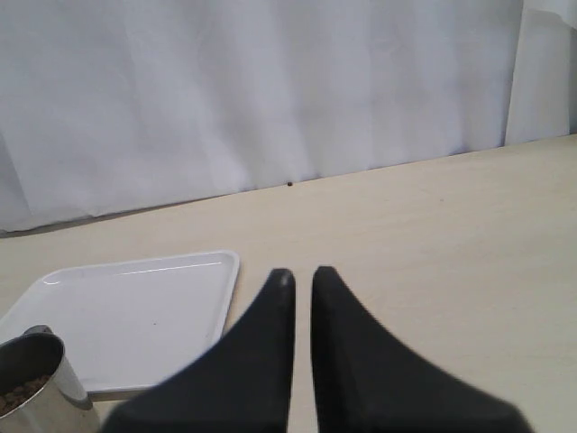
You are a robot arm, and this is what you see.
Query: Quick one: point (x=544, y=242) or point (x=320, y=175), which is farther out from the camera?
Result: point (x=320, y=175)
Query: Point to the tray.
Result: (x=136, y=308)
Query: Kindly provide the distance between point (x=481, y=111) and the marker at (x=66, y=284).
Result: marker not visible
